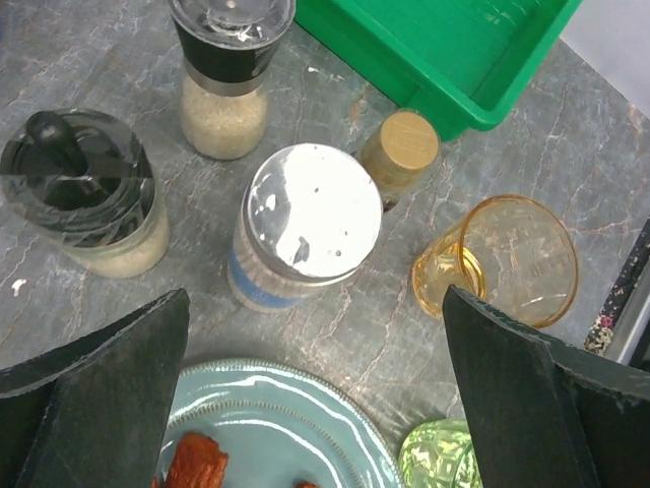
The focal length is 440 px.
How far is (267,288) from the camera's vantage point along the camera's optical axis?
20.9 centimetres

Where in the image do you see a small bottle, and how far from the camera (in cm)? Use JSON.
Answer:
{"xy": [401, 142], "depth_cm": 19.1}

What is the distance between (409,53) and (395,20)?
106mm

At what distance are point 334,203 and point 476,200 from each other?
0.773 feet

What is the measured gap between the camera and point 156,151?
31.6cm

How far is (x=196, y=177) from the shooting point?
0.319 metres

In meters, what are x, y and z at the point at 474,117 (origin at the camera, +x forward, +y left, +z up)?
(0.318, -0.109, 0.092)

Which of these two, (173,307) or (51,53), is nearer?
(173,307)

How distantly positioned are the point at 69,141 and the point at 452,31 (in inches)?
14.51

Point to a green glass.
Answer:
[439,463]

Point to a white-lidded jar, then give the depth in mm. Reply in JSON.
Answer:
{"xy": [311, 219], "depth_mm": 174}

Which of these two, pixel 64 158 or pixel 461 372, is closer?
pixel 461 372

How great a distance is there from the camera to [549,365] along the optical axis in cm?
8.3

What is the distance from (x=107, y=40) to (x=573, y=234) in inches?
16.54

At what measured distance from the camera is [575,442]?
73mm

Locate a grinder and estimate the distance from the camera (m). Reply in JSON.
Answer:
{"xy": [232, 70], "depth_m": 0.227}

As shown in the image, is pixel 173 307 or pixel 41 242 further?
pixel 41 242

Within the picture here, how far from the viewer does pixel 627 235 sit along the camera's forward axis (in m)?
0.409

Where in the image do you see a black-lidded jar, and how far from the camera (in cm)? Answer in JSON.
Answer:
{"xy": [83, 188], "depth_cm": 19.1}

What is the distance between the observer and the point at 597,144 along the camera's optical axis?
1.404ft

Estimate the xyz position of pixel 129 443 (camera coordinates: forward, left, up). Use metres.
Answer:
(0.101, 0.046, -0.047)

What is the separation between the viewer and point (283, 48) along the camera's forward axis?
36.5 centimetres

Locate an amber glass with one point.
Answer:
(510,260)
